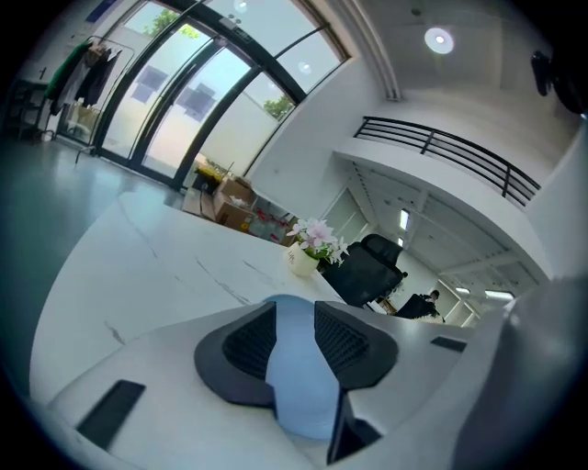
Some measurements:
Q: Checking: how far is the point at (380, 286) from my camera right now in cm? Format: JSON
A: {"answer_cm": 78.7}
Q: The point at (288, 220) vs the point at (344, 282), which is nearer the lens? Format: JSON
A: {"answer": "point at (344, 282)"}
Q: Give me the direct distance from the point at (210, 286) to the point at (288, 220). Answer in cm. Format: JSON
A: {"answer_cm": 266.5}
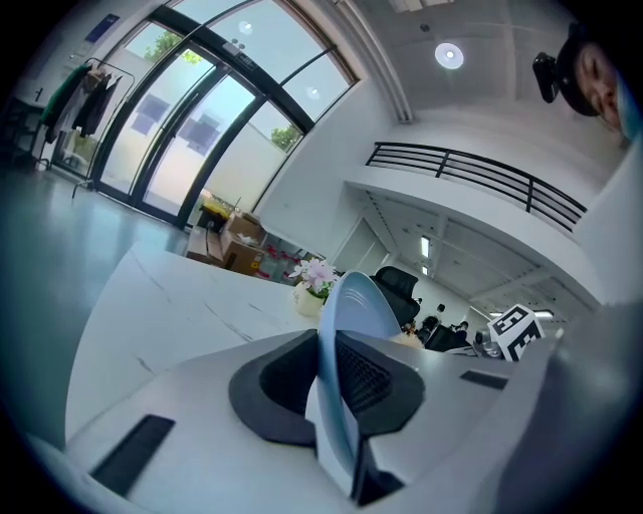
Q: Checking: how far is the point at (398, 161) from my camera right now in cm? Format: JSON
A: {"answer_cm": 255.7}
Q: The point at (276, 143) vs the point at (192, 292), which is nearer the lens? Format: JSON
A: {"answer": "point at (192, 292)"}
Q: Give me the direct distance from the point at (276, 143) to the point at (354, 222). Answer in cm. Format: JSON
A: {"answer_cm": 248.4}
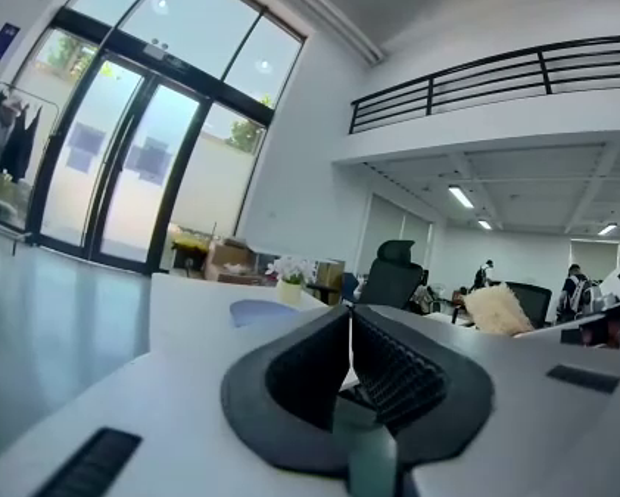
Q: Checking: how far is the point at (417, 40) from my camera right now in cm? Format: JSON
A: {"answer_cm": 254.6}
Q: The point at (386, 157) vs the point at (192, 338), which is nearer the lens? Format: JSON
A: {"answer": "point at (192, 338)"}
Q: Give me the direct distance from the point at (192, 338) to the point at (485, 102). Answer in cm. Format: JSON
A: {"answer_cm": 328.5}
